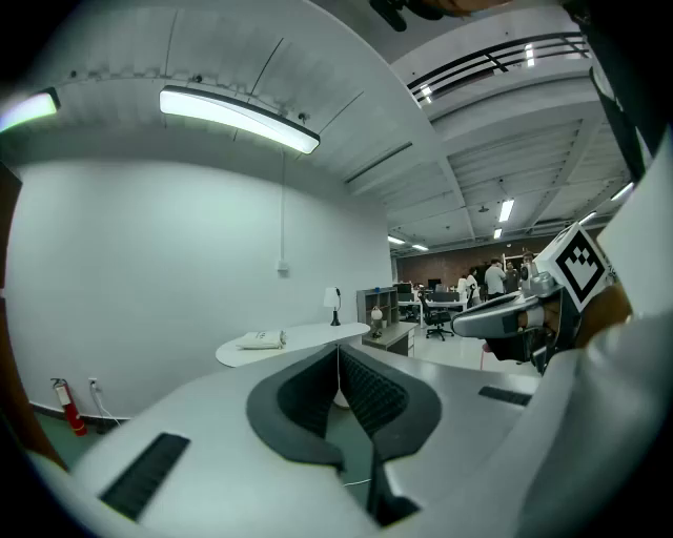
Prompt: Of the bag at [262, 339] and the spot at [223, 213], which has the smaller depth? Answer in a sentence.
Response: Between the bag at [262, 339] and the spot at [223, 213], the lens is nearest to the bag at [262, 339].

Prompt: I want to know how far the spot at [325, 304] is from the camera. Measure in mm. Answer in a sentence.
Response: Along the camera's viewing axis, the spot at [325, 304] is 1402 millimeters out.

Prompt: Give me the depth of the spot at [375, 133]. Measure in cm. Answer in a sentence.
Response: Looking through the camera, the spot at [375, 133] is about 127.2 centimeters away.

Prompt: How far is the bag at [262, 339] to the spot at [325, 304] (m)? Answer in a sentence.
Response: The 3D distance between the bag at [262, 339] and the spot at [325, 304] comes to 0.631 meters.

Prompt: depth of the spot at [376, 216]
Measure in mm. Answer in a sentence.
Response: The estimated depth of the spot at [376, 216] from the camera is 2541 millimeters.

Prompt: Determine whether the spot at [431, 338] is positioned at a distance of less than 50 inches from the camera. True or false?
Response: False

